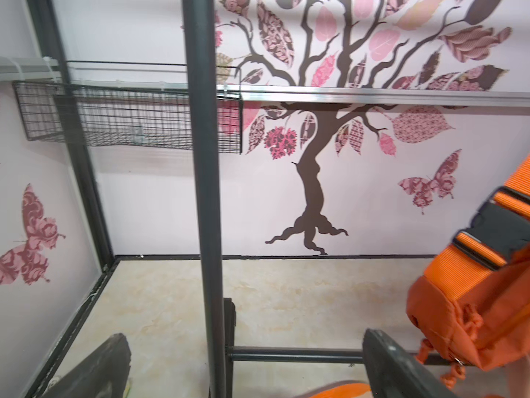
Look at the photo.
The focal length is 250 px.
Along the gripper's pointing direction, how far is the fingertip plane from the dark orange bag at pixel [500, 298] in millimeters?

Approx. 121 mm

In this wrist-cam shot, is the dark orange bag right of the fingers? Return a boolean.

True

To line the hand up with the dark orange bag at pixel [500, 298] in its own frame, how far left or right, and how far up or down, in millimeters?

261 mm to the right and 100 mm down

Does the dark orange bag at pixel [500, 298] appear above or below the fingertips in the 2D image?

Above

